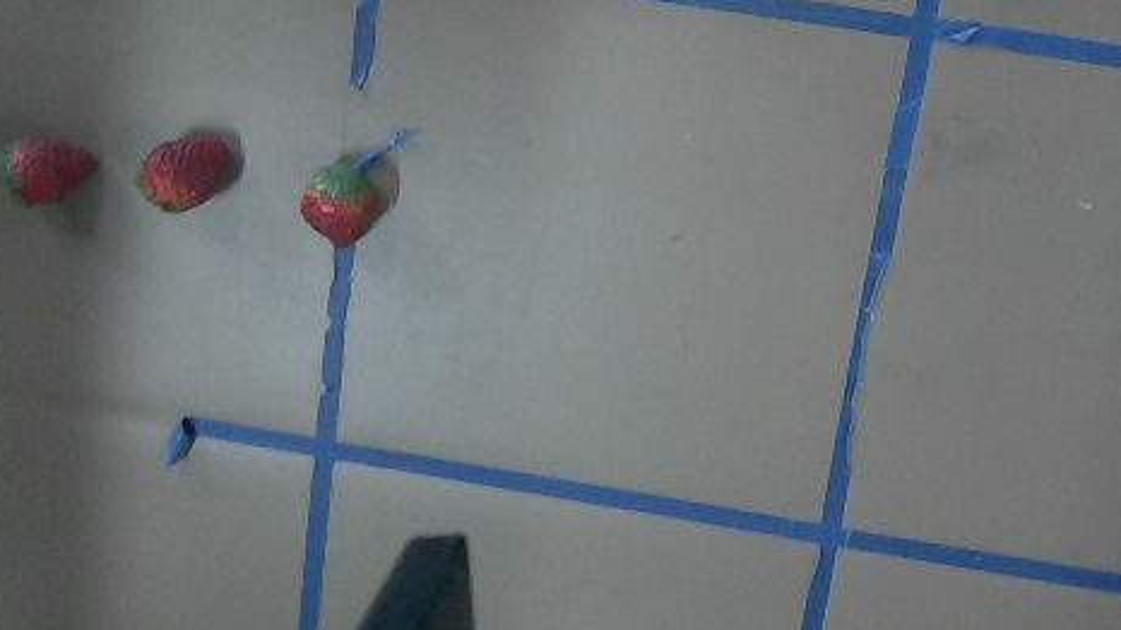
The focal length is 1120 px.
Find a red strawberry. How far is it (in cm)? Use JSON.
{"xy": [44, 169], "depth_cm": 49.7}
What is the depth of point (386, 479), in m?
0.531
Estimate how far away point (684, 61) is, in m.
0.493
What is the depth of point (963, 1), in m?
0.481
